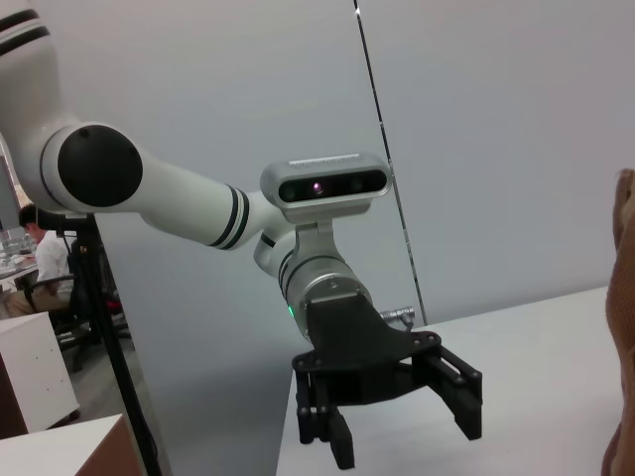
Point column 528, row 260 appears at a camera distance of 85.9 centimetres.
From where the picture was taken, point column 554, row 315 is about 80.4 centimetres away.
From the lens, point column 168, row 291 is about 84.5 centimetres away.
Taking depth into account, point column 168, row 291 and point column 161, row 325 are 5.2 centimetres apart.
